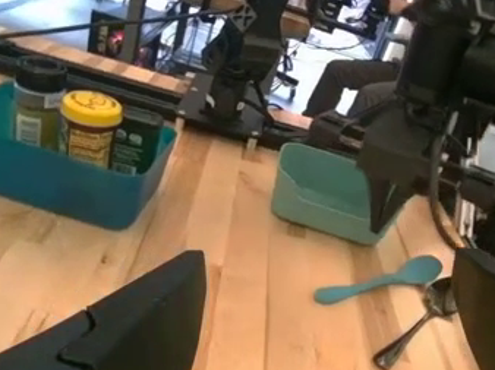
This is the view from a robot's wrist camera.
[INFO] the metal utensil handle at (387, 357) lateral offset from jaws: right: 7.0 centimetres
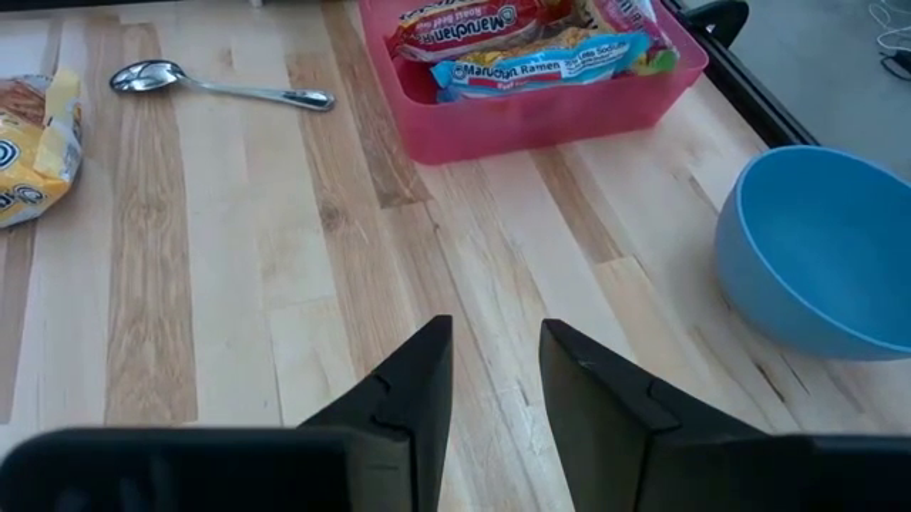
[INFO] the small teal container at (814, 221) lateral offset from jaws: right: 25.5 centimetres
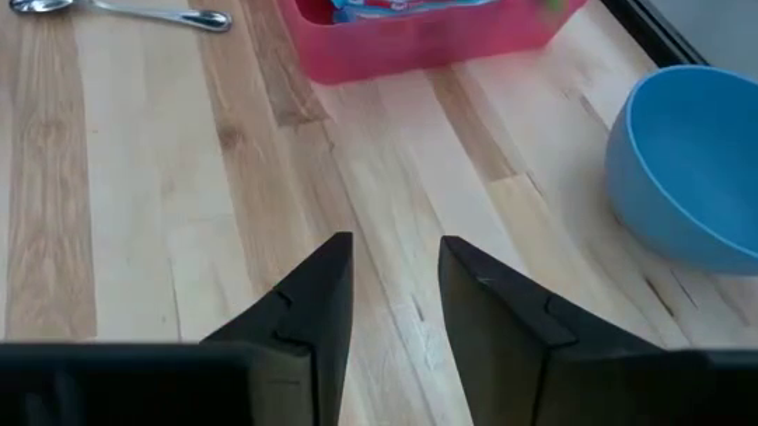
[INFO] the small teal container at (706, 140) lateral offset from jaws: right: 25.4 centimetres
